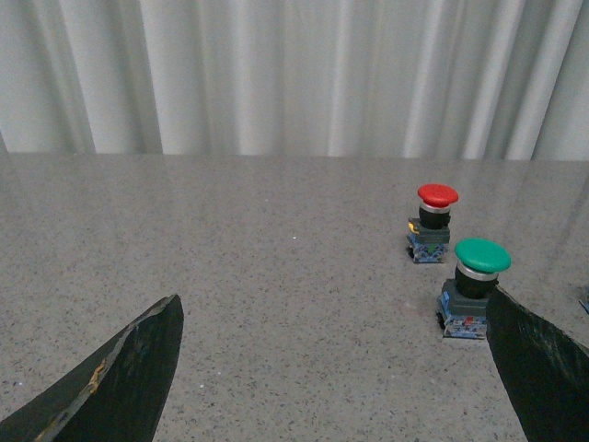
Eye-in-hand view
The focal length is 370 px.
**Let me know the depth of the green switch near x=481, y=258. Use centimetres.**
26.4 cm

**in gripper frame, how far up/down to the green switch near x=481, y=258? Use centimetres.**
8.5 cm down

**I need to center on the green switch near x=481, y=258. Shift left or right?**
Right

